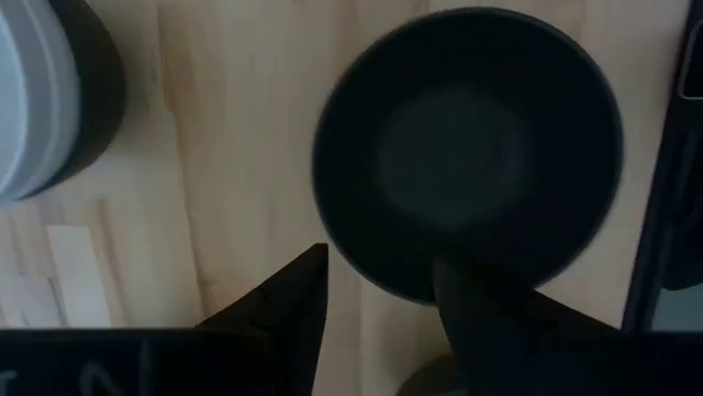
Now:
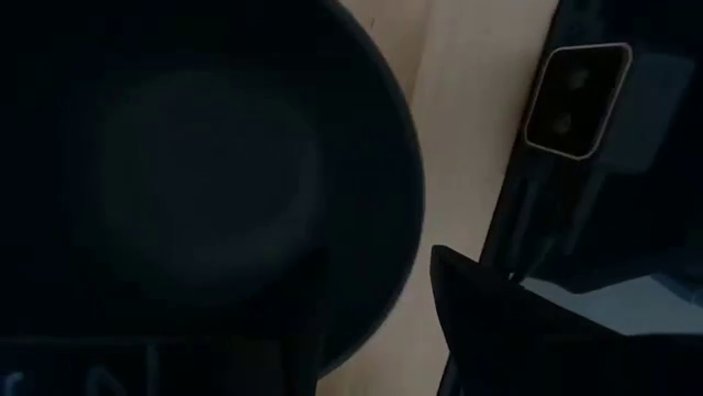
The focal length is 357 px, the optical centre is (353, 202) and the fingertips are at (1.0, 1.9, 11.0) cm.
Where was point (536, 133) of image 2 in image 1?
[693, 89]
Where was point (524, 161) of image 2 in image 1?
[682, 115]
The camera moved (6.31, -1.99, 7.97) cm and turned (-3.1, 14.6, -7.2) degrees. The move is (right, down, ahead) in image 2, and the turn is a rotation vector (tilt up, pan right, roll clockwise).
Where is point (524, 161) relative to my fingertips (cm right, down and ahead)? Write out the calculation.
Match in image 1: (682, 115)
Lens distortion: small, but the shift is too small to rely on once the turn is undone
Depth by eye ~ 17.8 cm
Right of the camera = (x - centre x) * depth / focal length = (524 - 353) * 17.8 / 357 = 8.5 cm
Down from the camera = (y - centre y) * depth / focal length = (161 - 202) * 17.8 / 357 = -2.0 cm
Offset = (right, down, depth) - fingertips = (8.5, -2.0, 17.8) - (1.0, 1.9, 11.0) = (7.5, -3.9, 6.8) cm
Would closing now pinch that exact spot? no
